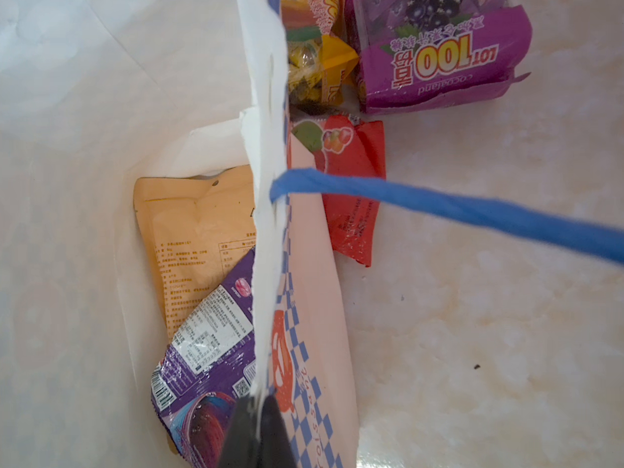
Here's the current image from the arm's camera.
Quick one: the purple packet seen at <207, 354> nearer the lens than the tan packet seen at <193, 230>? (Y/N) Y
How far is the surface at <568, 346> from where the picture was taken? 0.325 m or so.
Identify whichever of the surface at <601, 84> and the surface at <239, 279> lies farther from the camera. Farther: the surface at <601, 84>
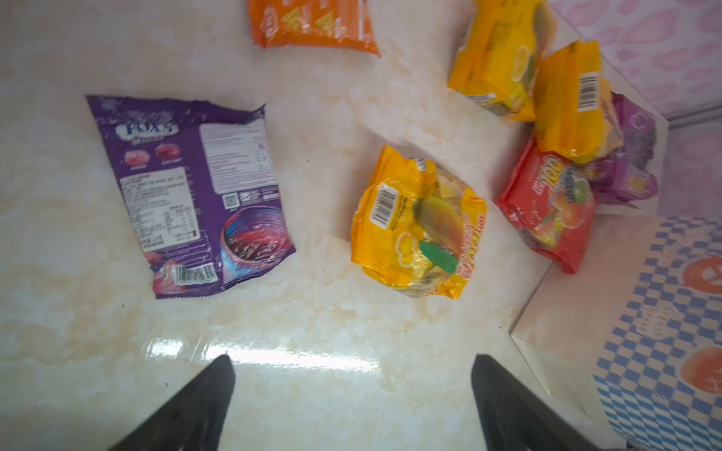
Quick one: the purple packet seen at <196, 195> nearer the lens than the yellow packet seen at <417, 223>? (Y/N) Y
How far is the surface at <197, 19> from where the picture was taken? 0.243 m or so.
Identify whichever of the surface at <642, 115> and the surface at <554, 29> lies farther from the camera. Farther: the surface at <642, 115>
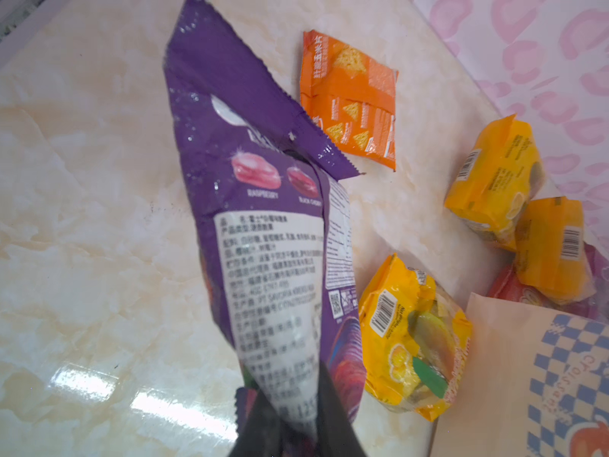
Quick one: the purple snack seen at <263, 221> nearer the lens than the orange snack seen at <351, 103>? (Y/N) Y
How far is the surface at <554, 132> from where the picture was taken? 0.508 m or so.
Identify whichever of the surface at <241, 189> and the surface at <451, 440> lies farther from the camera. Farther: the surface at <451, 440>
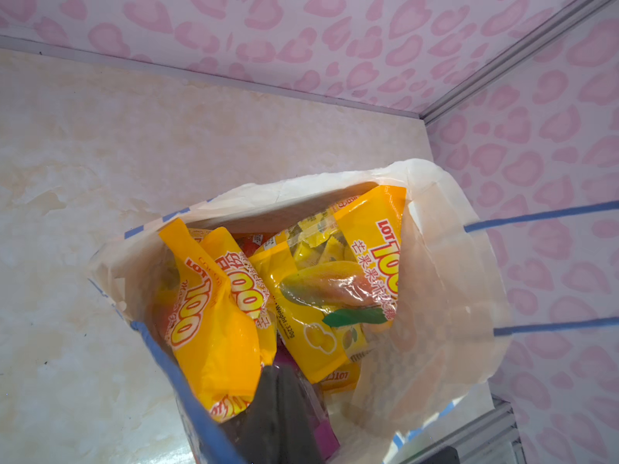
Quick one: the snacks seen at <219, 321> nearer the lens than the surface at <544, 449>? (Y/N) Y
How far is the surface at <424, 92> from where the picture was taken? 0.721 m or so.
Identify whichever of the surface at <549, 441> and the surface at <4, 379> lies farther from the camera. Farther: the surface at <549, 441>
